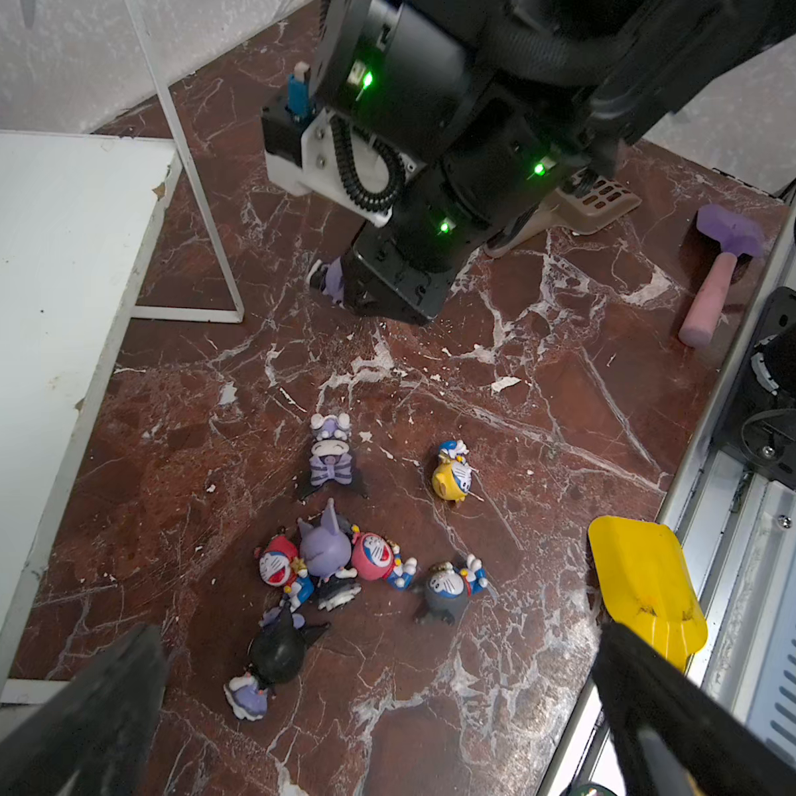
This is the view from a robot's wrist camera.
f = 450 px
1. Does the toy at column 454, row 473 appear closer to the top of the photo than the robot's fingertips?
Yes.
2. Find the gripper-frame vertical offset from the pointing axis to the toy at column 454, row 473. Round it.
The gripper should go 11 centimetres down.
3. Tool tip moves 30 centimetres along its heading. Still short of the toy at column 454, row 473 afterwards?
No.
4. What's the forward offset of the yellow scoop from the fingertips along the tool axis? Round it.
Estimated 15 centimetres.
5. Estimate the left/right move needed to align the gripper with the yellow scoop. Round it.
For the yellow scoop: 18 centimetres to the right.
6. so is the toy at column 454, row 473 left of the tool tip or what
No.
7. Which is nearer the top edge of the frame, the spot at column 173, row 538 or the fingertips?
The spot at column 173, row 538 is nearer the top of the frame than the fingertips.
